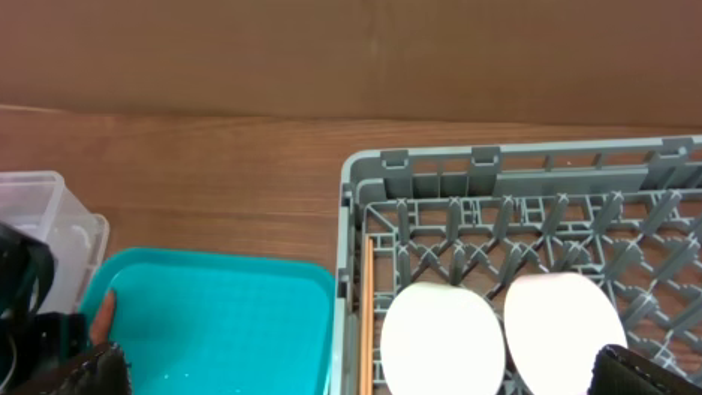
(1) Compare the spot at (x=425, y=259) with the spot at (x=51, y=389): which one is closer to the camera?
Solution: the spot at (x=51, y=389)
(2) Which object has the greater depth, the spot at (x=460, y=201) or the spot at (x=309, y=151)?
Solution: the spot at (x=309, y=151)
(3) What's the camera depth reading for the spot at (x=583, y=262)? Roughly is fine. Say it as you would aloud.
Solution: fifty-two centimetres
(4) distance camera the spot at (x=680, y=329)
Roughly is fine. Say it as you would aloud.
Solution: forty-seven centimetres
(5) Measure how far the spot at (x=51, y=389) and the spot at (x=680, y=329) are from each other. Roughly is fine. Say it as you would aloud.
Solution: fifty-five centimetres
(6) From this vantage point, how far off is the spot at (x=383, y=202)? Roughly is fine. Say it as you would aloud.
Solution: fifty-six centimetres
